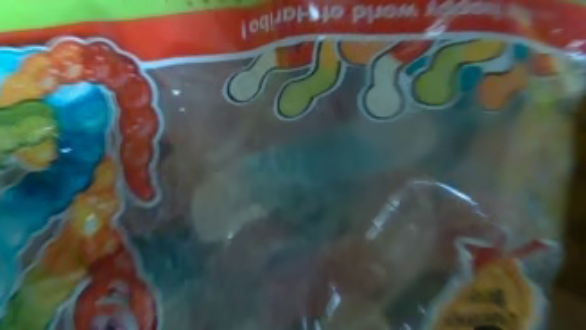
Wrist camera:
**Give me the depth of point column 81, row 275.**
10.3 cm

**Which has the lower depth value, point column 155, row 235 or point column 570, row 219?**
point column 155, row 235

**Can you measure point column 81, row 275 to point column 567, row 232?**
9.9 cm

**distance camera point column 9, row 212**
10.3 cm

